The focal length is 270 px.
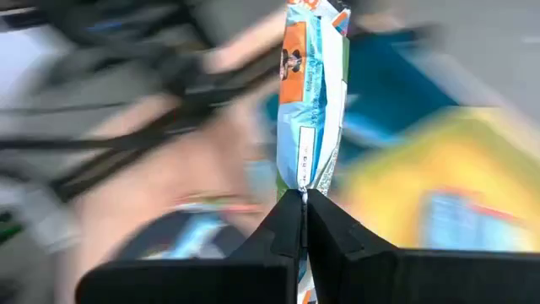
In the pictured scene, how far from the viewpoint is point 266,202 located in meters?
0.437

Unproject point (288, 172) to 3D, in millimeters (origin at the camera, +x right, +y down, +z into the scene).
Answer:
(5, 8, 105)

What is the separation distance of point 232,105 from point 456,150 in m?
0.403

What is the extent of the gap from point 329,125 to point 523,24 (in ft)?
1.689

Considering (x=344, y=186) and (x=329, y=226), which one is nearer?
(x=329, y=226)

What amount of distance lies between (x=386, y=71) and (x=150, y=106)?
54.2cm

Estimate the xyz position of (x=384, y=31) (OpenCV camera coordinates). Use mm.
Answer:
(176, -193, 436)

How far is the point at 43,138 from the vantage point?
1.577 ft

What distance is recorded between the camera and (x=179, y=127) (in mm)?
581

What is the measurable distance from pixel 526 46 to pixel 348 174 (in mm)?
325

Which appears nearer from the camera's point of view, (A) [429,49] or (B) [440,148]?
(B) [440,148]

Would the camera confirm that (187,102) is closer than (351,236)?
No

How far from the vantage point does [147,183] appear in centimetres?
55.9

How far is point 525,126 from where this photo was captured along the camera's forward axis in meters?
0.351

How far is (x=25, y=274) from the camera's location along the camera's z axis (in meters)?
0.562

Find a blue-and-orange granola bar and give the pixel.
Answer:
(310,93)

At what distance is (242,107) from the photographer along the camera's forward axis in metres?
0.560

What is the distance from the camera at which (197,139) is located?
56.5 centimetres
